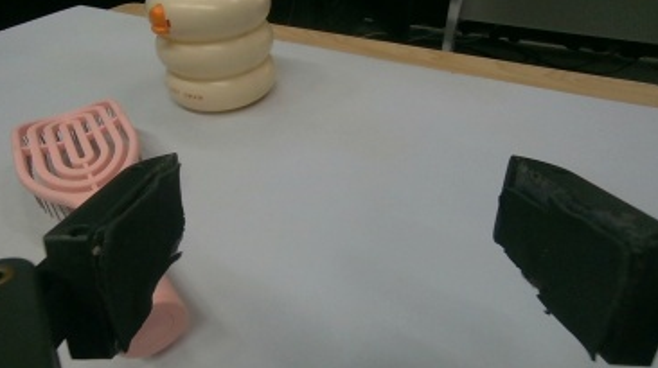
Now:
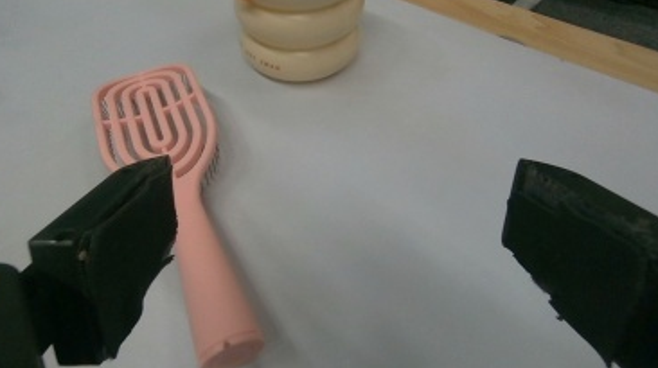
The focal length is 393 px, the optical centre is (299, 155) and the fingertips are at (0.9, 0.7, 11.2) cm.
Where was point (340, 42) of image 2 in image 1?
[256, 70]
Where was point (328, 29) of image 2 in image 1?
[241, 57]
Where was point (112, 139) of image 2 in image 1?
[32, 163]
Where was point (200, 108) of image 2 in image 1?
[123, 129]
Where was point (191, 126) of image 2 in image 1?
[113, 143]
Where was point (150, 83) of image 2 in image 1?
[74, 117]
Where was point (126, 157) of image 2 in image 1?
[47, 175]
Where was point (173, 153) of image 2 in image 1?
[94, 167]
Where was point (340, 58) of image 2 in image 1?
[258, 86]
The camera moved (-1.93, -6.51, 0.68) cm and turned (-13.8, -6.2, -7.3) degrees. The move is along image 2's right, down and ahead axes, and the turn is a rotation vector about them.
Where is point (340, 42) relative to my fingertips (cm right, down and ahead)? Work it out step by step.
Match in image 1: (256, 70)
Lens distortion: small
Corrected for the turn = (256, 70) rotated by (13.8, 6.2, 7.3) degrees = (315, -38)
Parallax in y = -38 − 42 = -80 px
Pixels from centre = -38 − 155 = -193 px
Depth = (focal length × move down − pixels from centre × move ahead) / parallax = (393 × (-6.51) − (-193) × 0.68) / (-80) = (-2558.43 − (-131.24)) / (-80) = -2427.19 / (-80) = 30.3 cm
Right of the camera = (x − centre x) × depth / focal length = (340 − 299) × 30.3 / 393 = 3.2 cm
Down from the camera = (y − centre y) × depth / focal length = (42 − 155) × 30.3 / 393 = -8.7 cm
From the fingertips = (right, down, depth) − fingertips = (3.2, -8.7, 30.3) − (0.9, 0.7, 11.2) = (2.3, -9.4, 19.1) cm
Would closing now pinch that exact spot? no
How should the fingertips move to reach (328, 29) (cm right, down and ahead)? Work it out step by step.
Match in image 1: (241, 57)
Lens distortion: small
Corrected for the turn = (241, 57) rotated by (13.8, 6.2, 7.3) degrees = (301, -55)
Parallax in y = -55 − 29 = -84 px
Pixels from centre = -55 − 155 = -210 px
Depth = (focal length × move down − pixels from centre × move ahead) / parallax = (393 × (-6.51) − (-210) × 0.68) / (-84) = (-2558.43 − (-142.8)) / (-84) = -2415.63 / (-84) = 28.8 cm
Right of the camera = (x − centre x) × depth / focal length = (328 − 299) × 28.8 / 393 = 2.1 cm
Down from the camera = (y − centre y) × depth / focal length = (29 − 155) × 28.8 / 393 = -9.2 cm
From the fingertips = (right, down, depth) − fingertips = (2.1, -9.2, 28.8) − (0.9, 0.7, 11.2) = (1.2, -9.9, 17.6) cm
Would closing now pinch that exact spot? no
